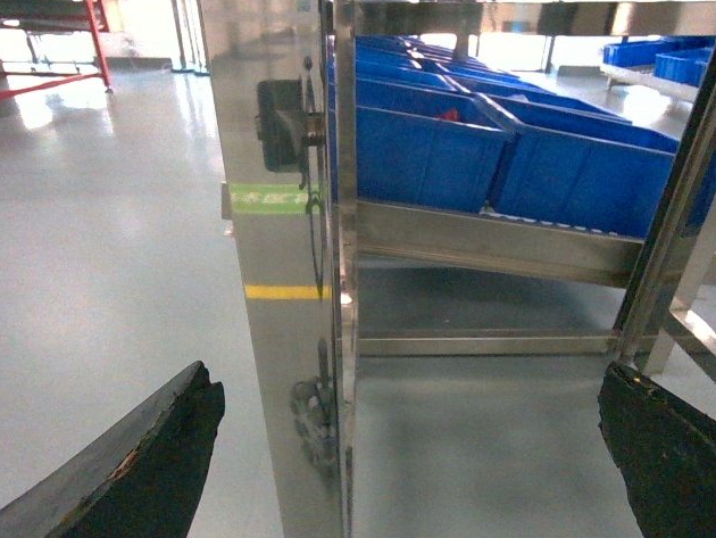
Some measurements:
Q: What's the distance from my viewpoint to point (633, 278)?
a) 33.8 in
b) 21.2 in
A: a
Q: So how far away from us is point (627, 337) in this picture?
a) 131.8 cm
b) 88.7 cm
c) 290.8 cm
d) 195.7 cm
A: b
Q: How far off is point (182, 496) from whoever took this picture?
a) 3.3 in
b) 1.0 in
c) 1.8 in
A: a
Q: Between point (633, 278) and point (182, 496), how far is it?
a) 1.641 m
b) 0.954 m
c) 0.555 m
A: b
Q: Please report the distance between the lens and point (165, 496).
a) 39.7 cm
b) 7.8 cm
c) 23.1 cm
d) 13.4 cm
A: b
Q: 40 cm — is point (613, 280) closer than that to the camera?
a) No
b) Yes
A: a
